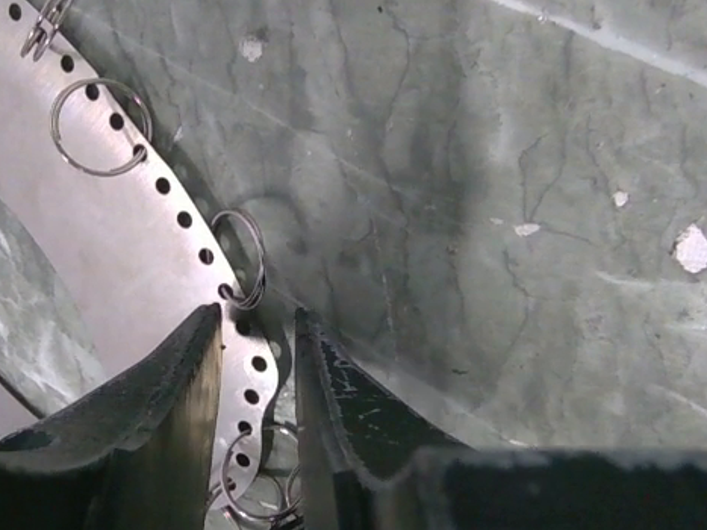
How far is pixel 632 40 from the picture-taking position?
0.12 m

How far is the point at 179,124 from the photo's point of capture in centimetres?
14.9

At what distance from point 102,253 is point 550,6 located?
0.385ft

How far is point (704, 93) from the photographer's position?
11.6 cm

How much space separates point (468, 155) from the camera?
0.13 meters

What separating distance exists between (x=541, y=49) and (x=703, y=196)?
0.04 m

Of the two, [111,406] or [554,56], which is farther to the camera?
[554,56]

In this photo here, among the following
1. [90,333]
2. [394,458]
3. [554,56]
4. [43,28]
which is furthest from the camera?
[90,333]

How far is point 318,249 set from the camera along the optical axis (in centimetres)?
14.7

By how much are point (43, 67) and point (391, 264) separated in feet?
0.32

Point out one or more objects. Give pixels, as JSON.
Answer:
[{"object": "keyring", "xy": [47, 18]}]

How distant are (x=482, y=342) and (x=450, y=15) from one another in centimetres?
6.6

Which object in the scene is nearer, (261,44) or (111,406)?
(111,406)

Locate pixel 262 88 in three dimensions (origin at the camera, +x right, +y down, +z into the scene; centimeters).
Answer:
(-2.0, -3.8, 14.0)

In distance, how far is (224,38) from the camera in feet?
0.46

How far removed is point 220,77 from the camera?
142 millimetres

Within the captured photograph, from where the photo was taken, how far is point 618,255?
0.13 meters

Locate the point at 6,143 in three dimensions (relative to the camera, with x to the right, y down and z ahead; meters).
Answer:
(-0.092, -0.032, 0.164)
